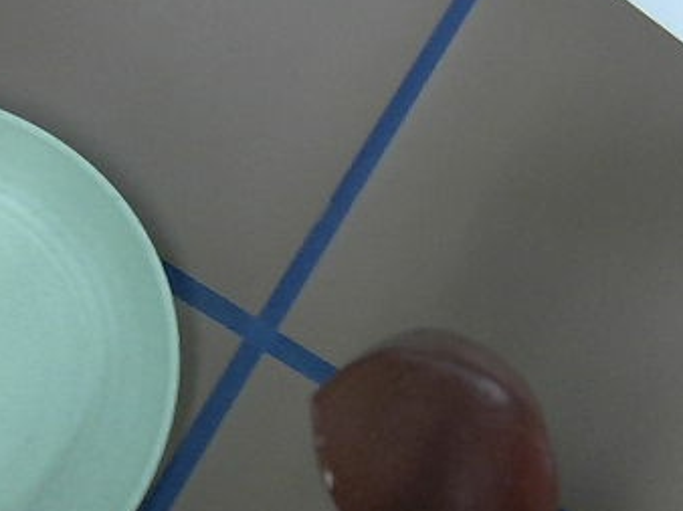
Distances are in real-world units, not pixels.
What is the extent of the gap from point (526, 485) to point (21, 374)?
257 millimetres

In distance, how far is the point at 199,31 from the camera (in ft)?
1.304

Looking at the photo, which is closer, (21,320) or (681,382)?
(21,320)

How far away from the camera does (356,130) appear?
16.15 inches

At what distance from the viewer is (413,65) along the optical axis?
422mm

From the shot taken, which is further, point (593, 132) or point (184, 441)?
point (593, 132)

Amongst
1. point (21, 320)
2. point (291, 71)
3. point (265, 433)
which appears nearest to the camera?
point (21, 320)

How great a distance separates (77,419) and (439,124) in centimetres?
19.8

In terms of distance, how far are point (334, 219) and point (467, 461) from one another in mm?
261

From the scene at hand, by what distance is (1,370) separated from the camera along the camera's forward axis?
0.354 metres

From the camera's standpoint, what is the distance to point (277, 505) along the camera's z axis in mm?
378

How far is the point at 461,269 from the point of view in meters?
0.414

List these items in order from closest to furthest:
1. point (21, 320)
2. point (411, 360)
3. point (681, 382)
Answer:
point (411, 360) < point (21, 320) < point (681, 382)

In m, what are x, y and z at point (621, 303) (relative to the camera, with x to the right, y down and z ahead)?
(0.131, 0.023, 0.433)

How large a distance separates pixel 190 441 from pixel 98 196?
0.102 metres

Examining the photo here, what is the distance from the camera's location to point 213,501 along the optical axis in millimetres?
371

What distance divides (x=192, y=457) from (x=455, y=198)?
0.159 m

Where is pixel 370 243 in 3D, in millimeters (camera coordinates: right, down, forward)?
(13, -5, 404)

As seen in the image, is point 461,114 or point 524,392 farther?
point 461,114

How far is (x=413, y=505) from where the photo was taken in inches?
5.78

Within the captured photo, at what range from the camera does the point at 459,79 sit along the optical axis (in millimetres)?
428

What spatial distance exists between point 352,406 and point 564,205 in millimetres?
296

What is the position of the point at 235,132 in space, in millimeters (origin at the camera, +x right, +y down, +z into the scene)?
(-45, -52, 395)
